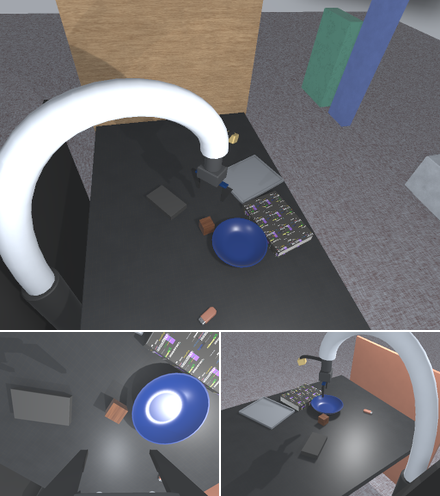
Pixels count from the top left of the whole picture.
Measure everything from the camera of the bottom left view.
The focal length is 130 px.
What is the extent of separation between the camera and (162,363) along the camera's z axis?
0.265 m

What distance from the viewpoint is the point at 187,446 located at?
0.344 meters

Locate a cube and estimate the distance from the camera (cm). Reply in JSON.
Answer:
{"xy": [116, 411], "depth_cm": 27.2}

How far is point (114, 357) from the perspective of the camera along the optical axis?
0.264 m

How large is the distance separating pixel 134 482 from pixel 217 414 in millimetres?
304

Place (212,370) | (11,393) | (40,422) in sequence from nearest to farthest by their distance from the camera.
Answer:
(212,370) → (11,393) → (40,422)

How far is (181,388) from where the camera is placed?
27.6cm

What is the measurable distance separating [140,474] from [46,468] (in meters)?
0.287

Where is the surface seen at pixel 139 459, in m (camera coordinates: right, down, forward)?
(0.087, 0.134, 0.367)

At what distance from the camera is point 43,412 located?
0.295m

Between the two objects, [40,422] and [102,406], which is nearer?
[102,406]

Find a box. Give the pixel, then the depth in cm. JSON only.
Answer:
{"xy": [42, 406], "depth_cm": 29.0}

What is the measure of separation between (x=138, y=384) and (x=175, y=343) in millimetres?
102

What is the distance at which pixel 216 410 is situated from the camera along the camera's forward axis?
0.989 ft

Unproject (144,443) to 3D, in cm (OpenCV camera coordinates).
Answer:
(9.8, 8.1, 34.5)

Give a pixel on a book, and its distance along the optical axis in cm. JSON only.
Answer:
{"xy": [199, 349], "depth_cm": 22.6}

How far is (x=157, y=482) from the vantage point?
0.401 m

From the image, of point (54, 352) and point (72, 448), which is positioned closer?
point (54, 352)

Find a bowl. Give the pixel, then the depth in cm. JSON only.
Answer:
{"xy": [170, 408], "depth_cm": 30.0}

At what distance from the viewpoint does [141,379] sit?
0.279 metres

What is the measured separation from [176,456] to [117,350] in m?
0.325
